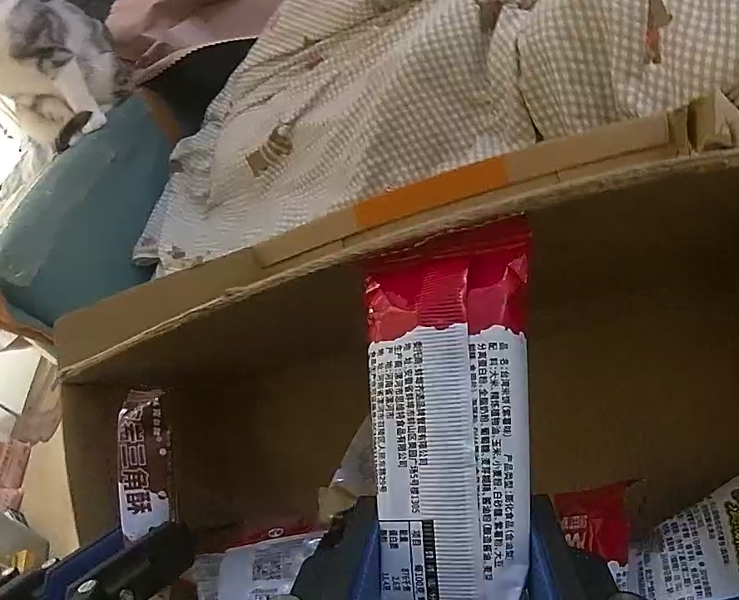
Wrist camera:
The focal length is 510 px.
What is the distance between the camera and point (442, 282), in centimetres? 11.7cm
What is the distance between the camera and point (607, 240), in centimetres? 13.3cm
What is the distance between the camera and point (670, 96), in centimetres? 25.6cm
What is the distance between the camera and point (674, 327), in centimetres? 17.4cm
What is the distance between the camera and point (217, 322), in centimetres? 16.7cm
What is the distance between the camera and point (200, 215), in centimetres? 64.6cm
Does point (448, 245) sit beyond the 5cm mark from the camera? Answer yes or no. yes
How far do you reckon point (200, 215) is from point (217, 322), in centimetres? 52.3cm
